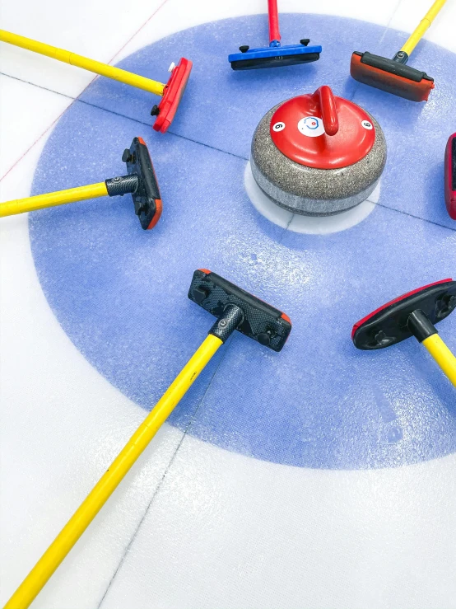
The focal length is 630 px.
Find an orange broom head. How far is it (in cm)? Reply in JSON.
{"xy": [391, 77], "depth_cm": 160.4}
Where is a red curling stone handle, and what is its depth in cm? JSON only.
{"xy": [328, 109], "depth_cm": 123.3}
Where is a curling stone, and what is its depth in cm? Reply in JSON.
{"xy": [318, 153], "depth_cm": 128.1}
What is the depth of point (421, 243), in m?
1.449
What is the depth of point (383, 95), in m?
1.661
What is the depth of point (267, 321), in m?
1.251
